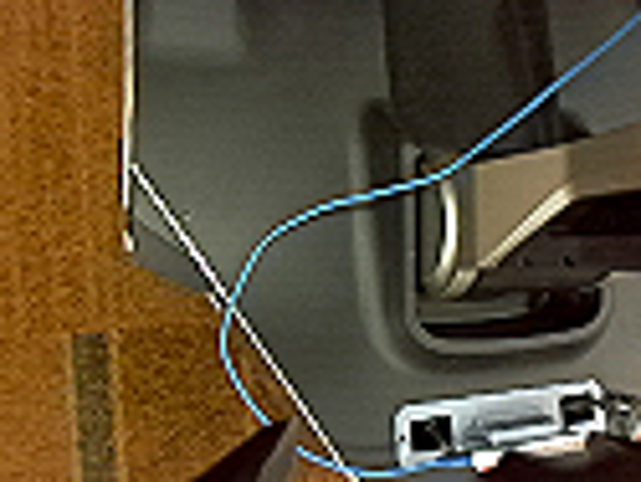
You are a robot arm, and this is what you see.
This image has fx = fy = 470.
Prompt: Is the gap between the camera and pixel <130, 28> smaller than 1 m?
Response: Yes

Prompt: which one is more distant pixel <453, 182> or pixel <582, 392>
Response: pixel <582, 392>

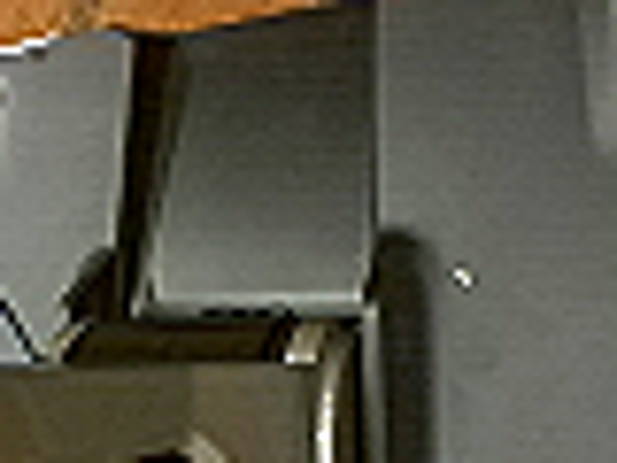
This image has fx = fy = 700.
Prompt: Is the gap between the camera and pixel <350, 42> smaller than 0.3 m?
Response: No

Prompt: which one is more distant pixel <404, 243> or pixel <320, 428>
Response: pixel <404, 243>

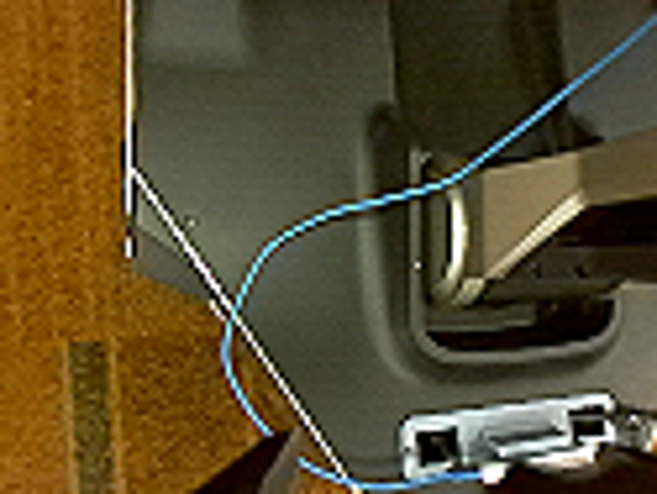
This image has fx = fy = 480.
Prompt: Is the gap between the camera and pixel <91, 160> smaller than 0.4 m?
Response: No

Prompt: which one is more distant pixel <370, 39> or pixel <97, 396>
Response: pixel <97, 396>

